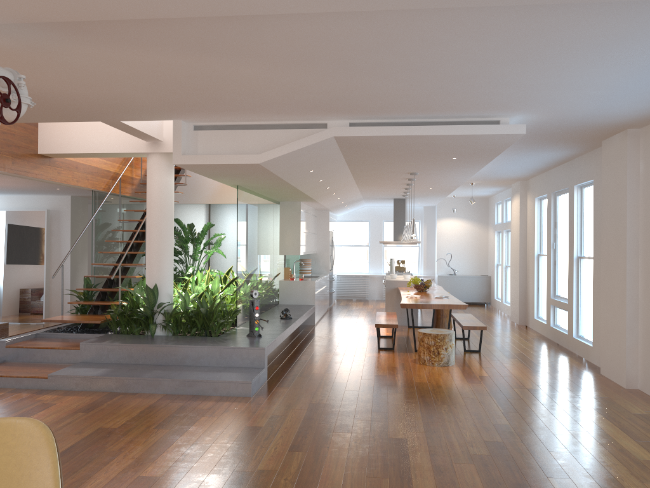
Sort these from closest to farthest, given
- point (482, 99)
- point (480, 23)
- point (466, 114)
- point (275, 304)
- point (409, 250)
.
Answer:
point (480, 23)
point (482, 99)
point (466, 114)
point (275, 304)
point (409, 250)

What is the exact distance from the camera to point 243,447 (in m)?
4.10

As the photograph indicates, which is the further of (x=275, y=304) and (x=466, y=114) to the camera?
(x=275, y=304)

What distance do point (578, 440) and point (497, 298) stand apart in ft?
31.0

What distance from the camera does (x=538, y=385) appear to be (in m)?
5.98

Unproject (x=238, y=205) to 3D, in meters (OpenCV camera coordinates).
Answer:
(-1.16, -0.51, 7.52)

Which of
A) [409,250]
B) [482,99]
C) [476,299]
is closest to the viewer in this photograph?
[482,99]

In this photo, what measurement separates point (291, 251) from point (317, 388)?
15.8ft

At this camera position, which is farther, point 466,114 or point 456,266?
point 456,266

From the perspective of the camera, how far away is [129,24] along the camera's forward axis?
125 inches

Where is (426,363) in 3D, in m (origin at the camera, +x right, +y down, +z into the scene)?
(1.25, 1.46, 6.92)

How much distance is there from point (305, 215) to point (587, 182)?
522 centimetres

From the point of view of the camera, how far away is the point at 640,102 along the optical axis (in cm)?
480

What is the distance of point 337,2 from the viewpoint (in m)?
2.67

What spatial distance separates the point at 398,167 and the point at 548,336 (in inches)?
155

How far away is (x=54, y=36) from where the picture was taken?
3.36 metres

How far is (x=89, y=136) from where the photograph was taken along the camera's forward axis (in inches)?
271

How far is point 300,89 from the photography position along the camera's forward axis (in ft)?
14.7

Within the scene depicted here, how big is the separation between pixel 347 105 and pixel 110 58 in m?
2.03

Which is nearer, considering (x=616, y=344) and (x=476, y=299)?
(x=616, y=344)

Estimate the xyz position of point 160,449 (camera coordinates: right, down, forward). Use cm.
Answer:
(-118, 147, 403)

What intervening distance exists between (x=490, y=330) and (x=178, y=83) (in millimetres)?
7340

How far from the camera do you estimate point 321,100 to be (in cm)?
479
